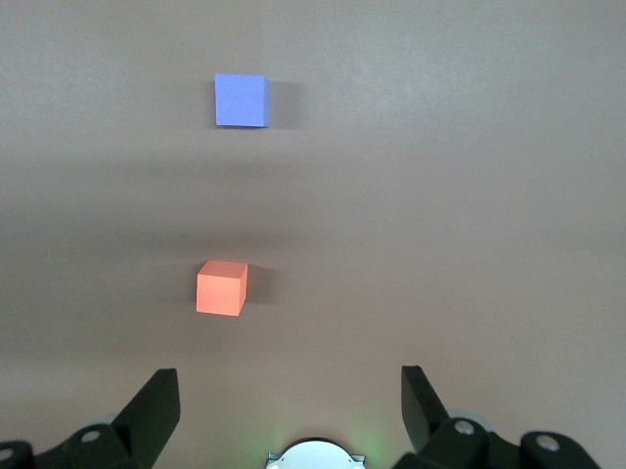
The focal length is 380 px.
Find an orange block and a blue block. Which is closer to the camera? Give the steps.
Orange block: pixel (222, 280), depth ≈ 53.3 cm
Blue block: pixel (242, 95), depth ≈ 45.8 cm
Comparison: 45.8 < 53.3
Answer: blue block
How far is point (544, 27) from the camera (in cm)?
48.6
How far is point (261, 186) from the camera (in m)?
0.55
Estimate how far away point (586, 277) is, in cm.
59.2
